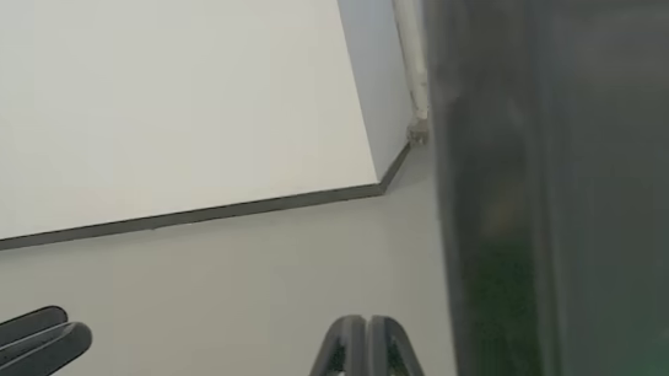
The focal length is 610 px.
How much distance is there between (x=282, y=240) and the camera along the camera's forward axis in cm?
155.5

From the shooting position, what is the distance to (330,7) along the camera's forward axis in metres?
1.551

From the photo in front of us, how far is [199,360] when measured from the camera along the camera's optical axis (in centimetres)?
108.1

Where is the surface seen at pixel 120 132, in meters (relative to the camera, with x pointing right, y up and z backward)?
(-0.630, 0.162, -1.829)

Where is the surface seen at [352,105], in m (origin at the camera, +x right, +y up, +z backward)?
(0.051, 0.218, -1.638)

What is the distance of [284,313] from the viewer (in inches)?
46.27

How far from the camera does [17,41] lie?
1.790 meters

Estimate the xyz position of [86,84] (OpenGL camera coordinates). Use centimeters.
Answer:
(-71.3, 29.6, -179.2)

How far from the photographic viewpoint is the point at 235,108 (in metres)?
1.707

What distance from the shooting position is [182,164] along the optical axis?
181.8 cm

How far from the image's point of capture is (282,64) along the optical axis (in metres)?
1.624

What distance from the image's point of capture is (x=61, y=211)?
1.990m

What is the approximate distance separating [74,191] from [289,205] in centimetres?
70.9
